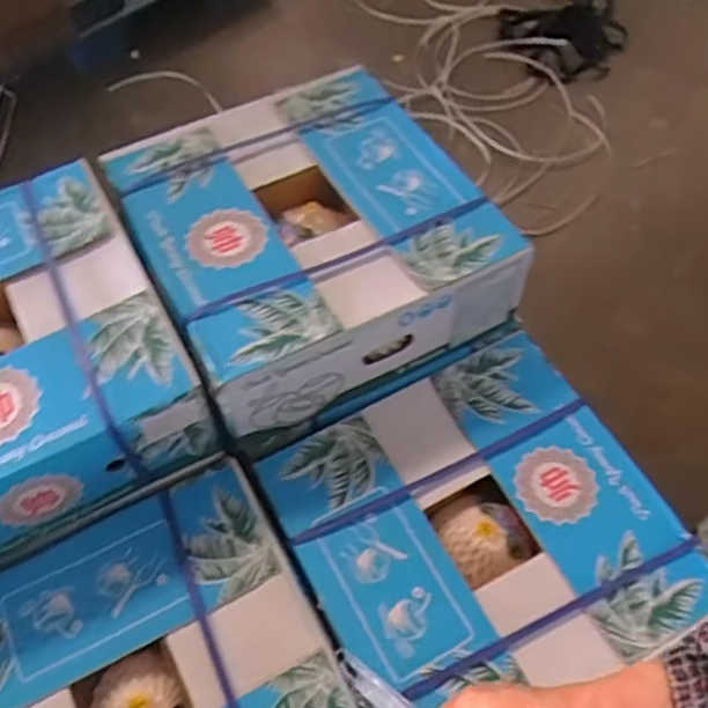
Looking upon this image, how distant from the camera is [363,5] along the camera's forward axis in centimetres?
197.0

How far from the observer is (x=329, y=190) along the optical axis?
1037mm

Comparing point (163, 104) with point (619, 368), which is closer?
point (619, 368)

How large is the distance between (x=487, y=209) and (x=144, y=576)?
64.1 cm

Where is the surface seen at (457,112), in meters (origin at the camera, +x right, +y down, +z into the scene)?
(0.254, -0.592, 1.820)

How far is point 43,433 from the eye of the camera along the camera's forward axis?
2.703ft

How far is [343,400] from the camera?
1.04m

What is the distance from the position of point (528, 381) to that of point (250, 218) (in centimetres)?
44.5

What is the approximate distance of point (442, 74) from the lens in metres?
1.92

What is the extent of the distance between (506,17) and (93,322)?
156.4 centimetres

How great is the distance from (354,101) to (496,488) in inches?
23.44

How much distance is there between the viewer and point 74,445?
0.82 metres

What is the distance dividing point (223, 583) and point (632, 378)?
3.671ft

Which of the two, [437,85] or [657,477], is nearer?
[657,477]

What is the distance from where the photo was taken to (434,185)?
100.2 cm

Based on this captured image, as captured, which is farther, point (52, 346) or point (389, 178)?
point (389, 178)

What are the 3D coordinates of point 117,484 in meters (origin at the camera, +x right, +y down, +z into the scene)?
(-0.294, 0.162, 0.920)

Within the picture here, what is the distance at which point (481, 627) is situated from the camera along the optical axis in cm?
85.9

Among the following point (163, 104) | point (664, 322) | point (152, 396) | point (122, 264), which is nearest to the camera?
point (152, 396)

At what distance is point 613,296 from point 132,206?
118.8cm

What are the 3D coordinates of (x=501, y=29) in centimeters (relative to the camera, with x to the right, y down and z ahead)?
(38.6, -84.9, 193.9)

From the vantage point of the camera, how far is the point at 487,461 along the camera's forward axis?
3.266ft

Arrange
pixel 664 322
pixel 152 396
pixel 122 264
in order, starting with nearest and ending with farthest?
pixel 152 396 → pixel 122 264 → pixel 664 322
